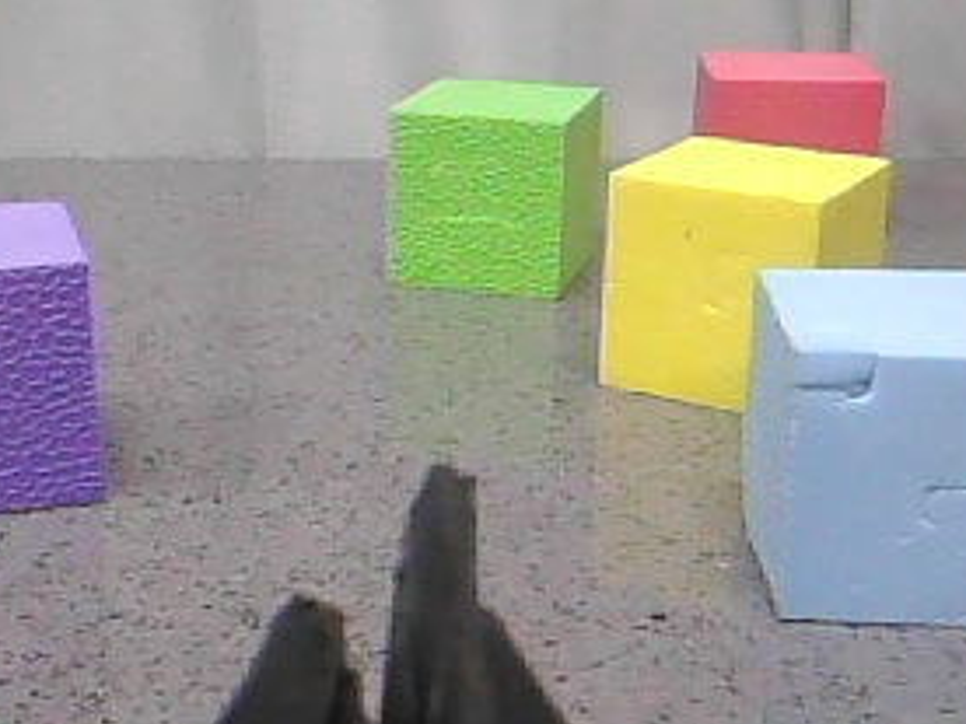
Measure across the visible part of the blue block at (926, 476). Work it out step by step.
Physical size: about 7.6 cm
Opposite edges: (922, 620), (934, 274)
Size in the image = sqrt((934 - 922)^2 + (620 - 274)^2) = 346 px
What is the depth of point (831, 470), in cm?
34.5
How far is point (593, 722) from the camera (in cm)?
31.8
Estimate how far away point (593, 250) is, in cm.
61.4
